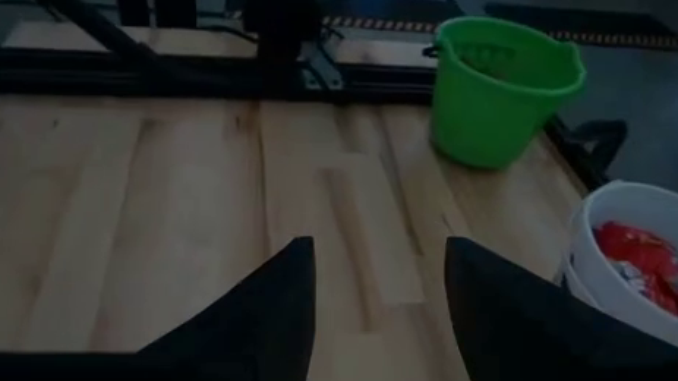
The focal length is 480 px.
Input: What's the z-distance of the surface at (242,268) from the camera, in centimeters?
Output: 42.0 centimeters
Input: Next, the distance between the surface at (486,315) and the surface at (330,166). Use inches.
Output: 17.9 inches
